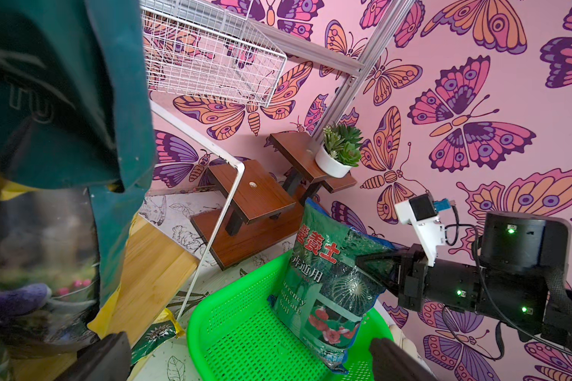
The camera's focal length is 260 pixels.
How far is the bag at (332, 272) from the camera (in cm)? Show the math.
Real size ~ 23.2 cm
Edges: (302, 341), (353, 228)
Apparent size = sqrt((353 - 302)**2 + (341 - 228)**2) = 124 px
Depth = focal length * real size / apparent size = 260 * 23.2 / 124 = 48.6 cm
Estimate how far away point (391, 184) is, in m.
0.70
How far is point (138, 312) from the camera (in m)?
0.26
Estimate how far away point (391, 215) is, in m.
0.71
